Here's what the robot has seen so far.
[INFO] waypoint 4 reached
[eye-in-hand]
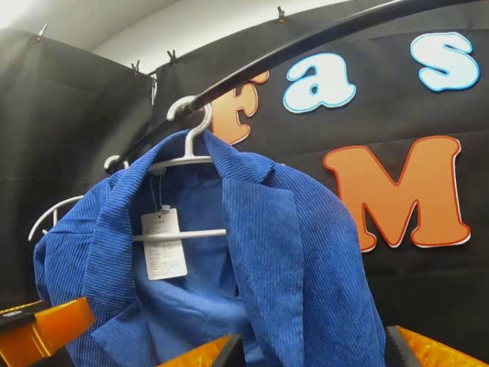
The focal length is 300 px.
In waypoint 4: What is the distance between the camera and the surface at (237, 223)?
roughly 299 mm
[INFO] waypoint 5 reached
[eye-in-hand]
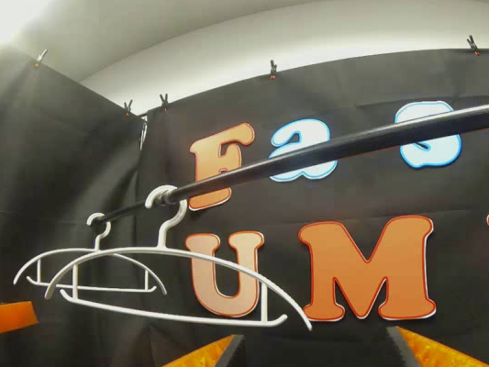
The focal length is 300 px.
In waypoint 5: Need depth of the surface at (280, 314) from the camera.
roughly 750 mm
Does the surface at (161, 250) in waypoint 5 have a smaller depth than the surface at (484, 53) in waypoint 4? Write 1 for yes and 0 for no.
1
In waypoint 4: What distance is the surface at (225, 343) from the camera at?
roughly 127 mm
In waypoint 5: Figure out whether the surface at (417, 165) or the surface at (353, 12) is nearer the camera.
the surface at (417, 165)
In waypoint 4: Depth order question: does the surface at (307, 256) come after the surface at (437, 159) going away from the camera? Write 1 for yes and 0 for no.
0
